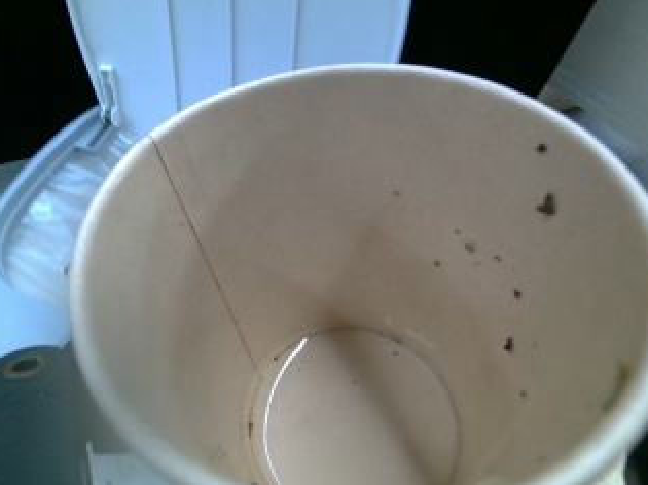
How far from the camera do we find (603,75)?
145.6 cm

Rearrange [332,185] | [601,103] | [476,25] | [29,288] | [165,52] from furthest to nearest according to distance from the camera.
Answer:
1. [601,103]
2. [476,25]
3. [165,52]
4. [29,288]
5. [332,185]

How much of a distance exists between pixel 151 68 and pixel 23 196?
0.09m

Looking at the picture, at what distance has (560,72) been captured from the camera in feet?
5.15

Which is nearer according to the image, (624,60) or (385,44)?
(385,44)

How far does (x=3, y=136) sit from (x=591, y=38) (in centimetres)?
176.7

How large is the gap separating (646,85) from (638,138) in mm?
162

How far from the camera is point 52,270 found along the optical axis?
225mm

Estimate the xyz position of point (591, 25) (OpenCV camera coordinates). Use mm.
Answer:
(816, -665, 1421)

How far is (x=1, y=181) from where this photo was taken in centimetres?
140.5

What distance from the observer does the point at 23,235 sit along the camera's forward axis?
21.0cm

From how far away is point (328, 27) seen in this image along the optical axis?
211 millimetres

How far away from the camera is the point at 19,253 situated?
206 mm

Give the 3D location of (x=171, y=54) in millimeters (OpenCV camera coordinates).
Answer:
(-80, -99, 228)

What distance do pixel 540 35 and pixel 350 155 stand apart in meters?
1.20

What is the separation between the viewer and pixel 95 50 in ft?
0.76

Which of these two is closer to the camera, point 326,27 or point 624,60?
point 326,27
